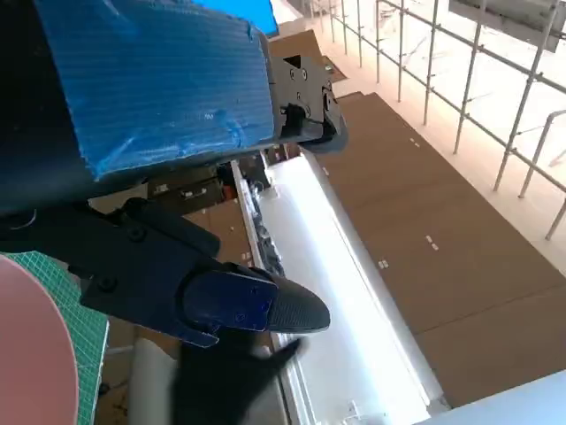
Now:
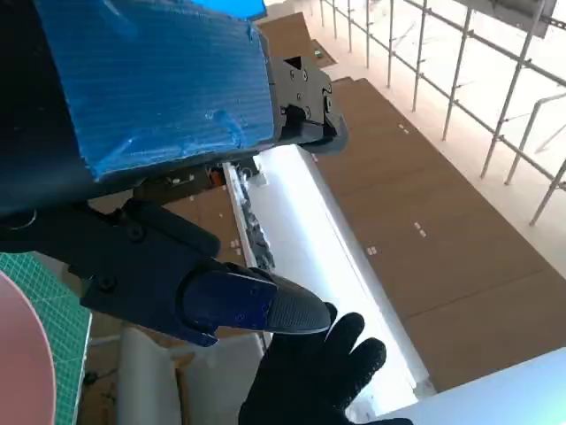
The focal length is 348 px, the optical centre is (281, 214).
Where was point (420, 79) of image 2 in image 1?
[431, 93]
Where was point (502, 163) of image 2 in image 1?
[516, 176]
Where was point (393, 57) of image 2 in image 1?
[404, 73]
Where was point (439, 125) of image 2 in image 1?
[451, 138]
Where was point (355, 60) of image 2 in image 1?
[366, 75]
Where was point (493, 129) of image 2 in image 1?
[506, 142]
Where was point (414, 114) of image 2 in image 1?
[425, 128]
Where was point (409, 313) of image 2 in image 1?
[422, 328]
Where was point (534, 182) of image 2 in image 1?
[549, 196]
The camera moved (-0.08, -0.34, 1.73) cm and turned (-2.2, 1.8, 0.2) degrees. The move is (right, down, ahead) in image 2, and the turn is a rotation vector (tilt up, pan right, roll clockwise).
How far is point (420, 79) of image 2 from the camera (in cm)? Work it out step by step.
In image 1: (431, 93)
Lens distortion: small
With the camera's turn undone = (431, 93) rotated by (2.2, -1.8, -0.2) degrees = (420, 79)
Parallax in x = 420 - 420 = 0 px, too small to triangulate
Depth ~ 348.5 cm
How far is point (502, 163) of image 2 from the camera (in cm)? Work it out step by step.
In image 1: (516, 176)
Lens distortion: small
With the camera's turn undone = (516, 176) rotated by (2.2, -1.8, -0.2) degrees = (501, 163)
Parallax in x = 501 - 502 = -1 px, too small to triangulate
Depth ~ 274.1 cm
